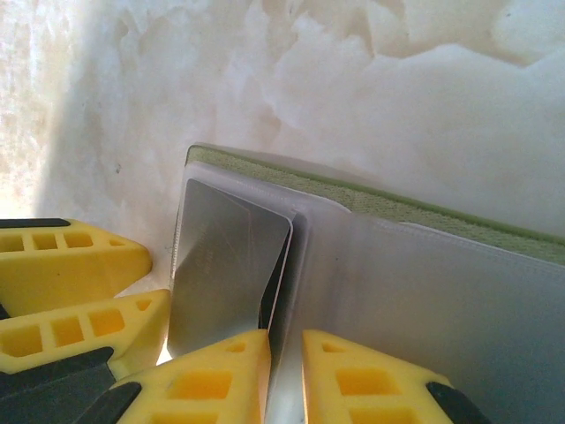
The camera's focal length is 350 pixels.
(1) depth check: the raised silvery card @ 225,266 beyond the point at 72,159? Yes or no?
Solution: no
